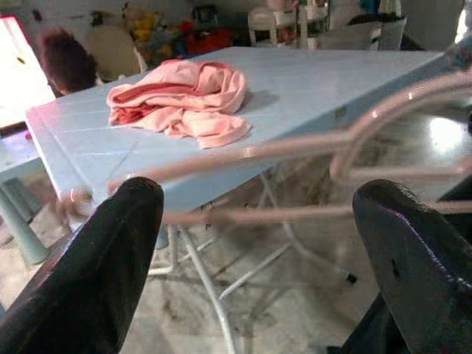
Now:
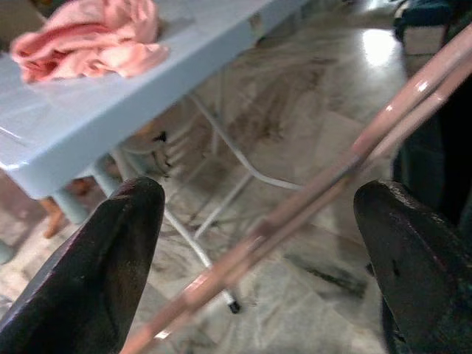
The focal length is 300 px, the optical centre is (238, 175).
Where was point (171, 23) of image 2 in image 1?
[255, 95]
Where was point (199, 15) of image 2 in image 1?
[284, 94]
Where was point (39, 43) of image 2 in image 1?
[132, 93]
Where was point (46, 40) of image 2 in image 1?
[139, 92]
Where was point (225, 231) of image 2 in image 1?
[251, 295]
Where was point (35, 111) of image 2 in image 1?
[112, 161]
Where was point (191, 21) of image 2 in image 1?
[276, 98]
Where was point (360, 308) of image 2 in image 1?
out of view
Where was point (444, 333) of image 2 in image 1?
on the gripper
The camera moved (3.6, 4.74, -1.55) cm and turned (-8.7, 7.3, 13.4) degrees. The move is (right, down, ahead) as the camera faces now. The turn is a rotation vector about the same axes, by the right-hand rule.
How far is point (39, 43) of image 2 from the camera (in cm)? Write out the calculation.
Same point in image 1: (132, 93)
Lens distortion: small
Without the rotation = (132, 93) rotated by (8.7, -7.3, -13.4) degrees = (56, 70)
Parallax in y = 70 − 43 = 27 px
Pixels from centre = 70 − 175 = -105 px
Depth = (focal length × move down − pixels from centre × move ahead) / parallax = (300 × 4.74 − (-105) × (-1.55)) / 27 = (1422 − 162.75) / 27 = 1259.25 / 27 = 46.6 cm
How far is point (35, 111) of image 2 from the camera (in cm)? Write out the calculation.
Same point in image 1: (112, 161)
Lens distortion: small
Without the rotation = (112, 161) rotated by (8.7, -7.3, -13.4) degrees = (57, 150)
Parallax in y = 150 − 111 = 39 px
Pixels from centre = 150 − 175 = -25 px
Depth = (focal length × move down − pixels from centre × move ahead) / parallax = (300 × 4.74 − (-25) × (-1.55)) / 39 = (1422 − 38.75) / 39 = 1383.25 / 39 = 35.5 cm
